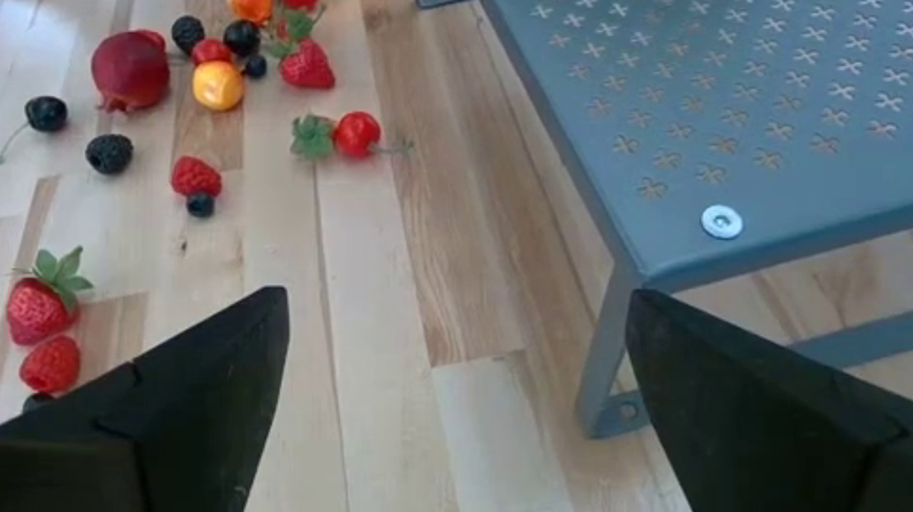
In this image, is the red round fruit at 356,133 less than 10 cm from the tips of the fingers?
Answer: No
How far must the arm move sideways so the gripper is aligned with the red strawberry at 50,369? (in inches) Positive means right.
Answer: -6.9
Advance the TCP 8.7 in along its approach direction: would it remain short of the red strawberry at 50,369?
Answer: No
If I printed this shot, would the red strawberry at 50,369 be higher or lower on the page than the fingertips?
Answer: Lower
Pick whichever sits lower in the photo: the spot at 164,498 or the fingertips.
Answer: The spot at 164,498
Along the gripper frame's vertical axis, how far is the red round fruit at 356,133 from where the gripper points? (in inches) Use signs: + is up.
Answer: -1.0
